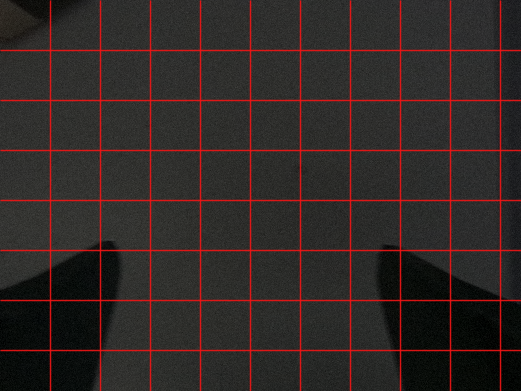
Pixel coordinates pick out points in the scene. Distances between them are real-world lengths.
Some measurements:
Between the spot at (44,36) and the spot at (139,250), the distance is 196 mm.
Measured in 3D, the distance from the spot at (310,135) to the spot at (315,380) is 197 mm.
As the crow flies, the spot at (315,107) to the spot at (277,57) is 55 mm.
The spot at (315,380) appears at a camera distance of 347 mm.
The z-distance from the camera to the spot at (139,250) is 350 mm.
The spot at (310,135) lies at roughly 390 mm from the camera.
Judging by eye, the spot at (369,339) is 360 mm from the camera.
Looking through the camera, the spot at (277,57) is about 401 mm away.
